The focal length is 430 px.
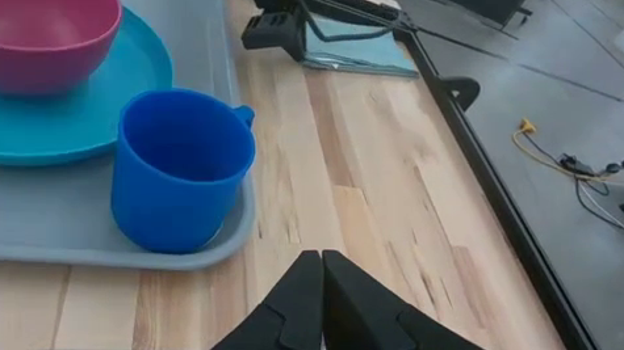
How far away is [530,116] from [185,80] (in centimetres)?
331.4

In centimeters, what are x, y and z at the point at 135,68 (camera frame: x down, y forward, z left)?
(-10.5, 41.4, 17.4)

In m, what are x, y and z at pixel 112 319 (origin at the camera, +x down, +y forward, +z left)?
(0.092, 0.260, 0.128)

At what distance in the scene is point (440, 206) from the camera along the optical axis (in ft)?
1.628

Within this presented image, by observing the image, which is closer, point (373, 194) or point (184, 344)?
point (184, 344)

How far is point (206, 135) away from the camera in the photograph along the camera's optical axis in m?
0.308

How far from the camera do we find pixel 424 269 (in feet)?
1.372

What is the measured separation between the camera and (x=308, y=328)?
65 mm

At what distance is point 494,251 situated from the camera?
48.5 cm

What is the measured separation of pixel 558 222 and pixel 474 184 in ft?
7.221

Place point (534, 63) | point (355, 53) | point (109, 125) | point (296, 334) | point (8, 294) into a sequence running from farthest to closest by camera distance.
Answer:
point (534, 63) > point (355, 53) > point (109, 125) > point (8, 294) > point (296, 334)

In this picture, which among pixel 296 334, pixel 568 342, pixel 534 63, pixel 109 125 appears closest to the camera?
pixel 296 334

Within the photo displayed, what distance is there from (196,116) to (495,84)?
11.484ft

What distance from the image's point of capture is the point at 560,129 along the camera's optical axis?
10.962 feet

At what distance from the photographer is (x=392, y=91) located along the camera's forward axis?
0.632 metres

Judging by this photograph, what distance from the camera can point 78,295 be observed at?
0.260 meters

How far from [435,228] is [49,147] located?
375mm

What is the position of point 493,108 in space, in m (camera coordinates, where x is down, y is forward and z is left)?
(-0.459, 3.087, -1.244)

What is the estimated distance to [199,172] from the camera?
327 mm

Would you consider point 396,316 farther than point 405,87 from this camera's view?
No

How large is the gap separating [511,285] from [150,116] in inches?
15.46

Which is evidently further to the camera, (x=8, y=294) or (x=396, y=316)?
(x=8, y=294)

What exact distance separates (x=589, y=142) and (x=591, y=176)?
52.8cm
